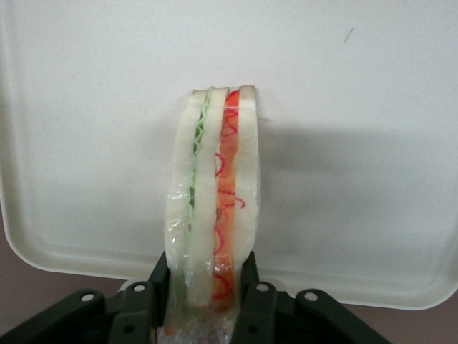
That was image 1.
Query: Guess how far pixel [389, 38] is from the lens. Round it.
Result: Depth: 18 centimeters.
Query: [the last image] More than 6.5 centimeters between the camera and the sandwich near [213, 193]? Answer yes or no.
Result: Yes.
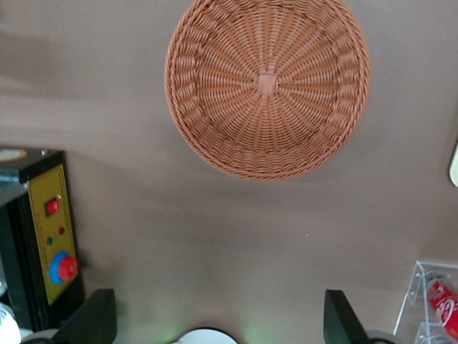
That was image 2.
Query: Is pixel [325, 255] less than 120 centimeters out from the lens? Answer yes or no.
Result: Yes.
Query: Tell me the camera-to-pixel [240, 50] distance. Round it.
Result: Somewhere near 54 centimeters.
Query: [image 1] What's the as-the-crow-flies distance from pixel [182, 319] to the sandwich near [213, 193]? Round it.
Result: About 6 centimeters apart.
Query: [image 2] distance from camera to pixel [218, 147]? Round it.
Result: Somewhere near 57 centimeters.
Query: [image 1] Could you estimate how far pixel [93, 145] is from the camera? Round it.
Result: The camera is 21 centimeters from pixel [93, 145].
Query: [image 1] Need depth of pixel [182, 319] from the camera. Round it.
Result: I'd estimate 13 centimeters.
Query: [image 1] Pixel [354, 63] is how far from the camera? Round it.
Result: It's roughly 19 centimeters from the lens.
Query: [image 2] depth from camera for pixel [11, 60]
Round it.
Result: It's 61 centimeters away.
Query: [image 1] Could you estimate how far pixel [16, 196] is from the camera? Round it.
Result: Somewhere near 22 centimeters.
